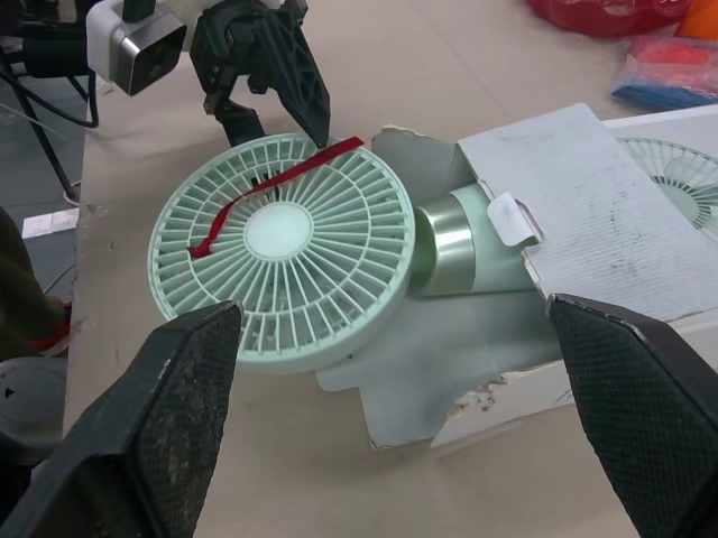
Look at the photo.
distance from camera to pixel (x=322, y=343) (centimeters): 19
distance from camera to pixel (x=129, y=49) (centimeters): 22
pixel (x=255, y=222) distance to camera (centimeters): 23
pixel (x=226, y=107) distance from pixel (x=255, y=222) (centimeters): 11
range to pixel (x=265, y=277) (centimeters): 21
